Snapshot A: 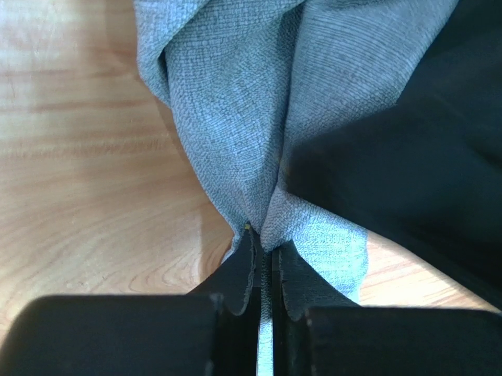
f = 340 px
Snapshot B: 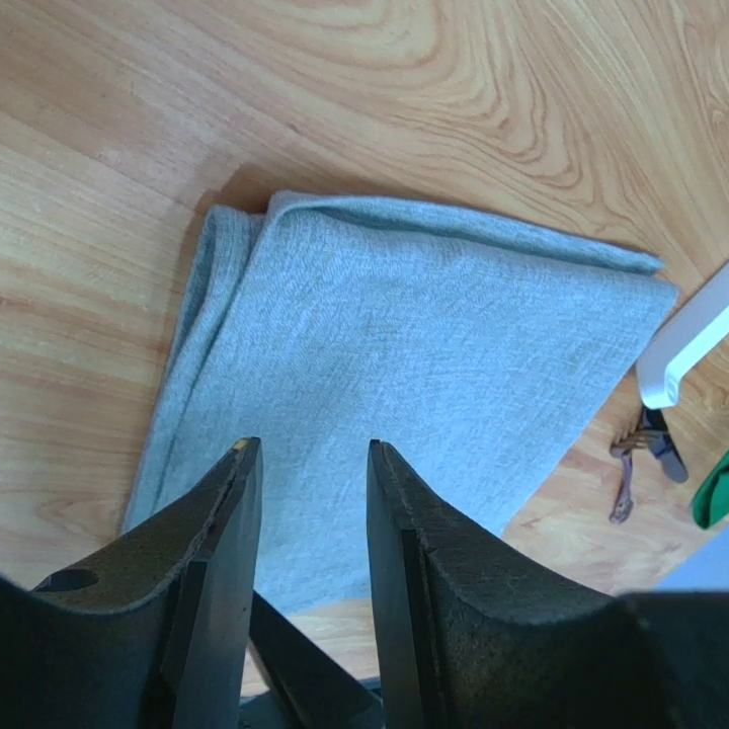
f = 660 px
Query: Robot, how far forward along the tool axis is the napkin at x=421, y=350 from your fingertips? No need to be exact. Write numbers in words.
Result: ten centimetres
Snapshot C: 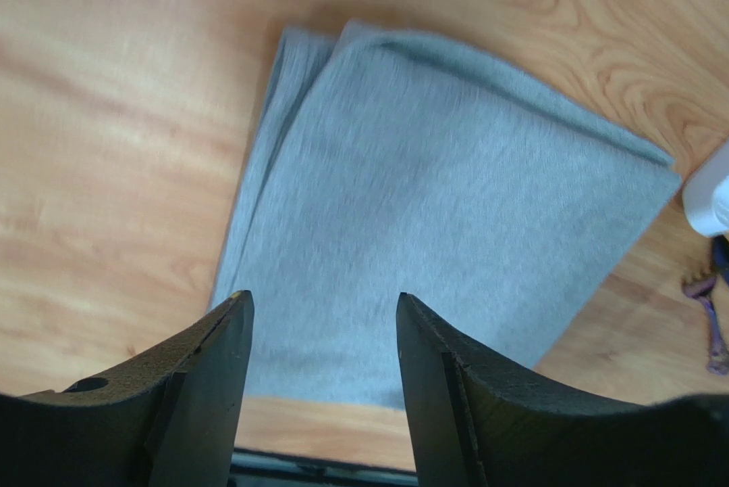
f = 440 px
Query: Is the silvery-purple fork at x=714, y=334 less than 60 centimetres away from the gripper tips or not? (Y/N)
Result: Y
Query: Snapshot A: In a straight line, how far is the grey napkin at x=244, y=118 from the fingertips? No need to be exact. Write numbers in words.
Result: six centimetres
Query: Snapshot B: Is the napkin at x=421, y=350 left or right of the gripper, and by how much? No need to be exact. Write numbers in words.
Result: right four centimetres
